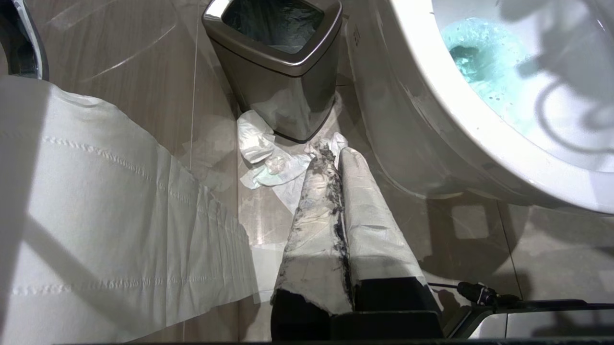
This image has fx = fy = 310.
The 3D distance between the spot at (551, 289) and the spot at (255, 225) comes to 66.5 centimeters.
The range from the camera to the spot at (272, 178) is 76.6 centimeters.
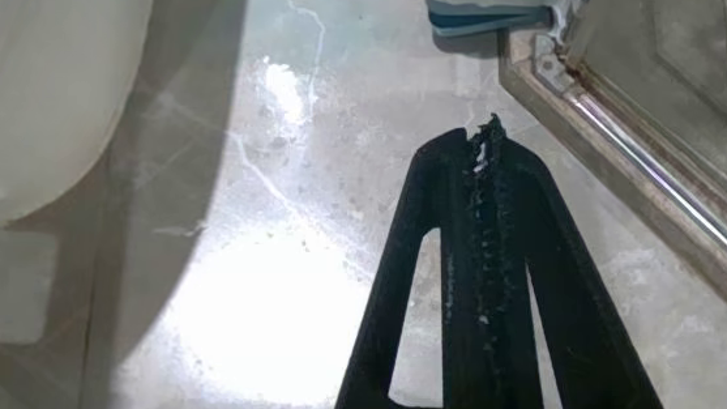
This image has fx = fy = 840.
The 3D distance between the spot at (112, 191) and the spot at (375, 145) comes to 22.4 centimeters.
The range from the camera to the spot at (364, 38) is 74.6 centimeters.
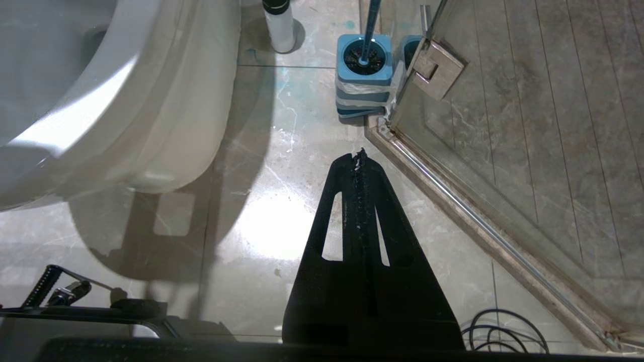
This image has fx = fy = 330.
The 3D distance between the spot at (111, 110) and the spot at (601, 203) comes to 60.1 centimeters.
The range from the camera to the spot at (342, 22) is 81.5 centimeters.
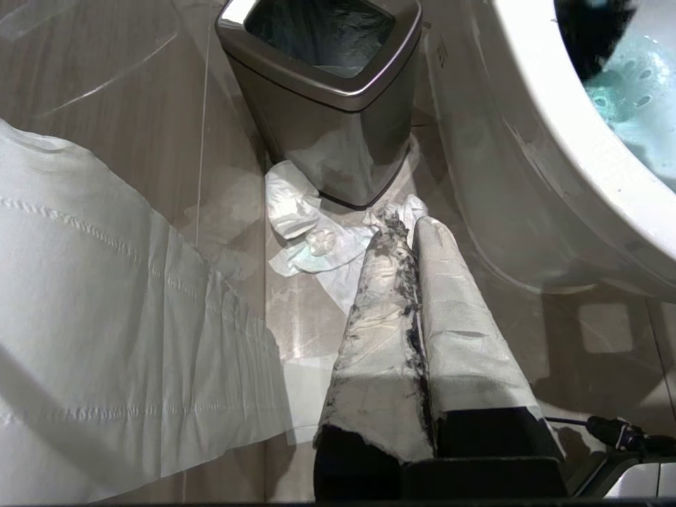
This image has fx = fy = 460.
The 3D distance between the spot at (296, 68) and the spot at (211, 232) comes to 21.2 centimeters.
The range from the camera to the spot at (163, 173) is 43.9 centimeters.
